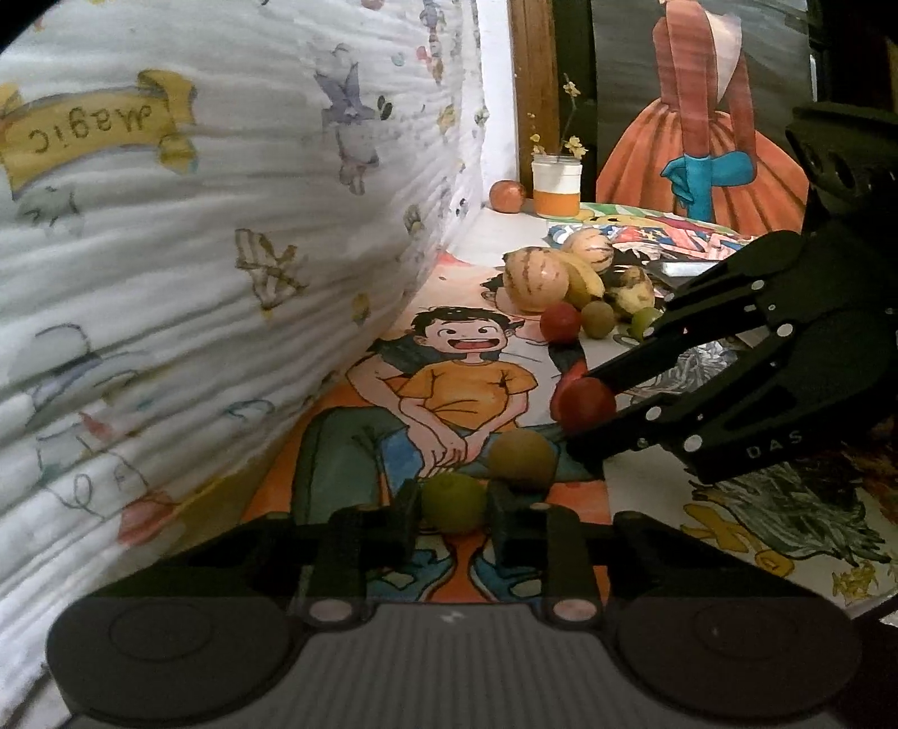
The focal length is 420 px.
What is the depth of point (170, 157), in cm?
7.6
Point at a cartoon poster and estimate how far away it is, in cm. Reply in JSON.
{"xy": [466, 393], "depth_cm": 23.3}
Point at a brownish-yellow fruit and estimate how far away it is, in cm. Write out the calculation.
Location: (522, 457)
Edge pixels: (489, 450), (557, 463)
Size in the image = √((557 - 489)² + (463 - 450)²) = 69 px
Physical size ≈ 2.8 cm
Distance = focal length × physical size / size in the image = 420 × 2.8 / 69 = 17.0 cm
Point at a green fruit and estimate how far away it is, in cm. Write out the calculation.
Location: (452, 501)
Edge pixels: (454, 471), (454, 535)
Size in the image = 535 - 471 = 64 px
Physical size ≈ 2.4 cm
Distance = focal length × physical size / size in the image = 420 × 2.4 / 64 = 15.8 cm
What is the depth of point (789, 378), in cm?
10.1
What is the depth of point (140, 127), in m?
0.06
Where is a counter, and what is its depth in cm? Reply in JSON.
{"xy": [505, 236], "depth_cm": 52.9}
